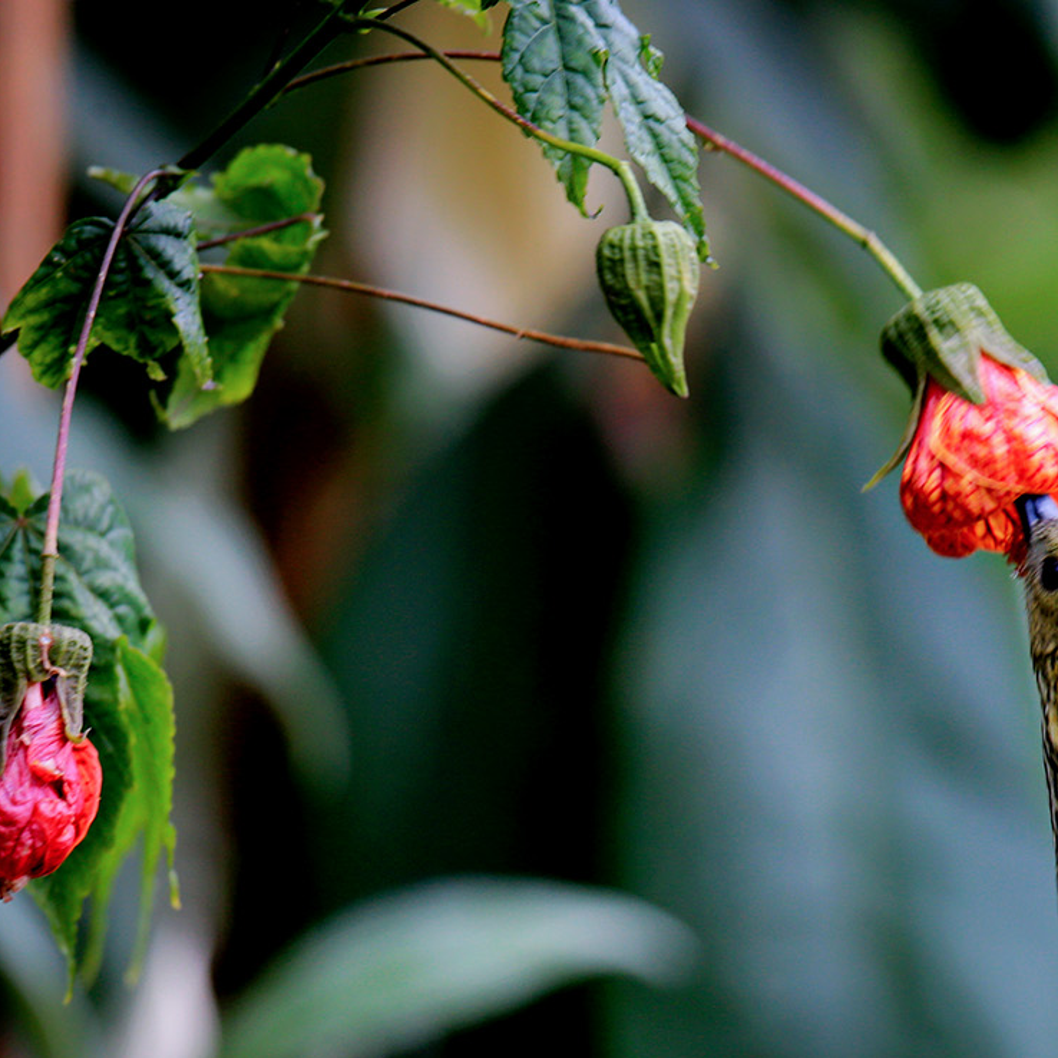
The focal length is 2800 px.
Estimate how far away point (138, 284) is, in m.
0.300
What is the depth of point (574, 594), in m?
0.797
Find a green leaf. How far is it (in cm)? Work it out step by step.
Location: (427, 975)
Edge pixels: (225, 1044), (665, 915)
Apparent span = sqrt((665 - 225)**2 + (1044 - 915)**2) = 459 px
Actual span ~ 9.5 cm
Depth = focal length * actual span / apparent span = 2800 * 9.5 / 459 = 58.0 cm
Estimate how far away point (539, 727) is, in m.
0.774
